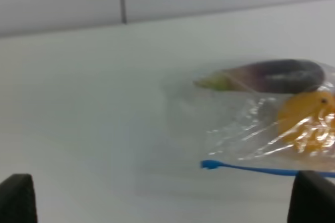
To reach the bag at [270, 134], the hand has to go right.
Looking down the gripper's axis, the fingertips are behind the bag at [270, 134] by 12.9 inches.
